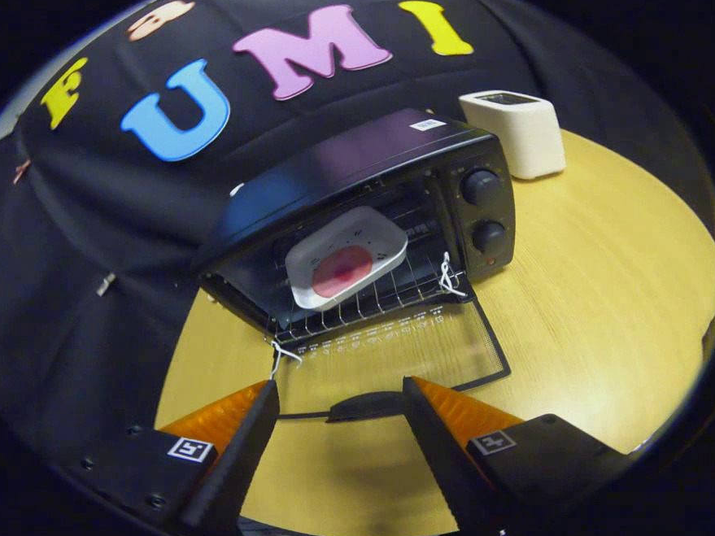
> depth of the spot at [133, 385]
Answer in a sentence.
The spot at [133, 385] appears at a camera distance of 56.7 cm.
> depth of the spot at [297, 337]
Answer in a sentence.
The spot at [297, 337] appears at a camera distance of 31.1 cm.
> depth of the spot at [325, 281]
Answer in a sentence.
The spot at [325, 281] appears at a camera distance of 30.9 cm.
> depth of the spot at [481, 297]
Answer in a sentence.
The spot at [481, 297] appears at a camera distance of 29.5 cm.
